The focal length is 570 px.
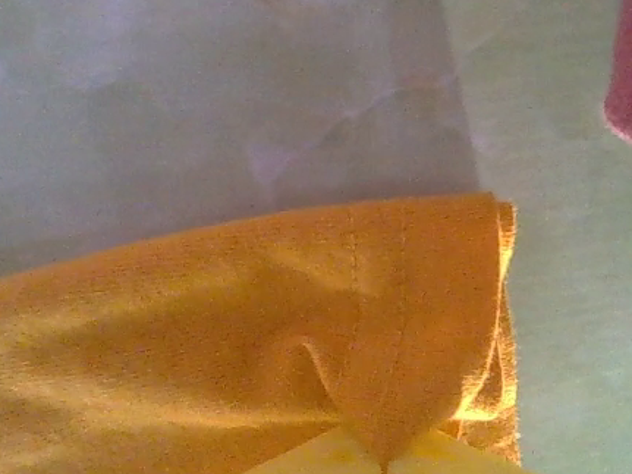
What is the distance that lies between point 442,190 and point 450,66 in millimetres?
19

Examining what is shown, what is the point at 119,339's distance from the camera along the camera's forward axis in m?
0.085

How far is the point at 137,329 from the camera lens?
0.085 meters

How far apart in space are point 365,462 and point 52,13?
7.1cm

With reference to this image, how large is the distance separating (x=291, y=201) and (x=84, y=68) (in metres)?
0.033

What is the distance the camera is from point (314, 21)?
80 mm

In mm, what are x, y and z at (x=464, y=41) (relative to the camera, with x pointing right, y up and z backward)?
(22, 29, -82)

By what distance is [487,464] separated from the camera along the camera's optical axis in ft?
0.240

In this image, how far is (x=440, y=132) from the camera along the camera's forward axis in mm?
86

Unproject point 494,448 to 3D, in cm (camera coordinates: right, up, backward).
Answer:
(3.1, -3.6, -9.6)

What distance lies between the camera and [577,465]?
10.5 cm

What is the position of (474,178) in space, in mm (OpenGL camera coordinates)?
(25, 9, -88)

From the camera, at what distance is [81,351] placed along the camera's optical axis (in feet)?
0.277

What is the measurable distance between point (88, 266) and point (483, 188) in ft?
0.195

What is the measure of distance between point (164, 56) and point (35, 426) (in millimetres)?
57

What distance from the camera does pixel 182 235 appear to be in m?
0.084

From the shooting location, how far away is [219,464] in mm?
92

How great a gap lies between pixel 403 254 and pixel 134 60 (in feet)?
0.150
